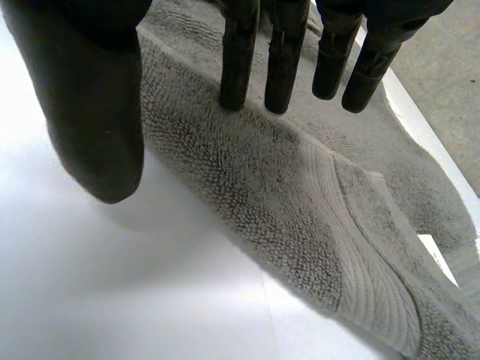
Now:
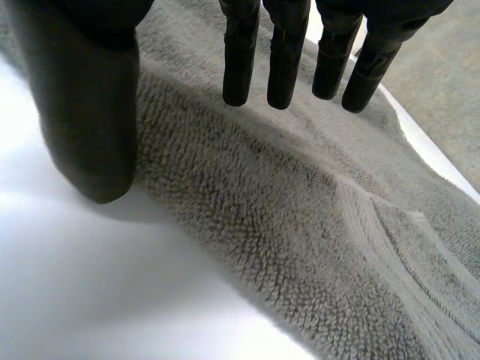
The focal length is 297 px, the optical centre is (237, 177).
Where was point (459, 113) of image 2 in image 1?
[448, 83]
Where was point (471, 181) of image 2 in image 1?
[449, 150]
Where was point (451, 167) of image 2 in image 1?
[432, 136]
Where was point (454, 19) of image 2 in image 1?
out of view
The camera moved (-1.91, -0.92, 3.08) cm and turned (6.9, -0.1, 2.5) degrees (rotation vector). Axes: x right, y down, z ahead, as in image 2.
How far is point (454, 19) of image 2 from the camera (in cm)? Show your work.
In image 1: out of view, so can't triangulate
Depth by eye ≈ 62.9 cm
